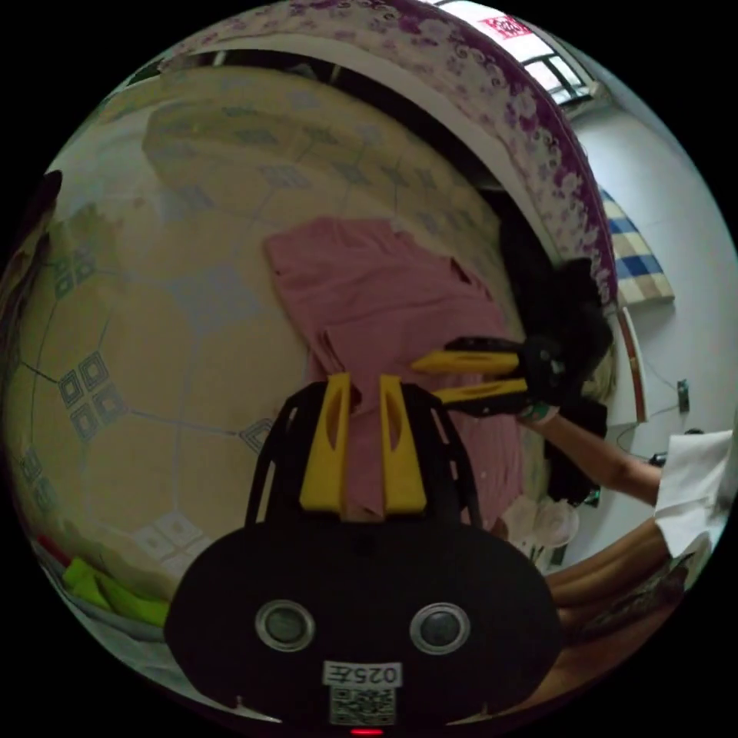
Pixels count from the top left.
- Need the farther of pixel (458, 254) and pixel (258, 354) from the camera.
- pixel (458, 254)
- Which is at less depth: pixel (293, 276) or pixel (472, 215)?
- pixel (293, 276)
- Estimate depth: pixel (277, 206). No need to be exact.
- 21 cm
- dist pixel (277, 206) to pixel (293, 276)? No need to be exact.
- 13 cm
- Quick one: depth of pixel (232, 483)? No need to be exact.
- 15 cm
